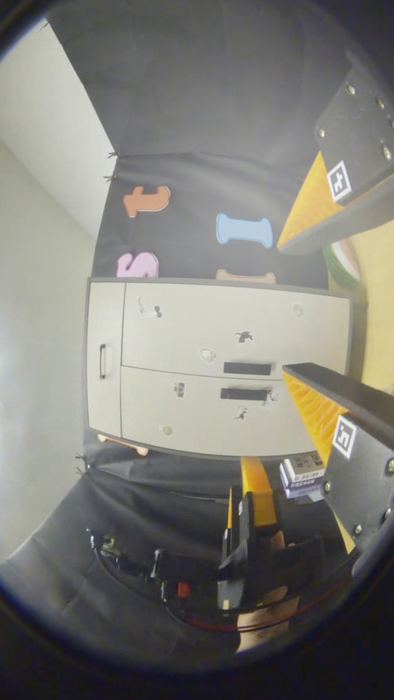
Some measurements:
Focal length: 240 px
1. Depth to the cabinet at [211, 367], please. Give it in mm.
624 mm
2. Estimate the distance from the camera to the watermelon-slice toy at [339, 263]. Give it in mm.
664 mm
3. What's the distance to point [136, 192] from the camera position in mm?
979 mm
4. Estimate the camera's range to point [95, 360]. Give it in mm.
700 mm
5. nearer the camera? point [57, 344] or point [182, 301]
Point [182, 301]
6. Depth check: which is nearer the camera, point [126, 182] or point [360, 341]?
Point [360, 341]
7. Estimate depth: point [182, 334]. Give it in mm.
630 mm
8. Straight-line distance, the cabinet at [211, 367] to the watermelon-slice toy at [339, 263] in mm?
669 mm
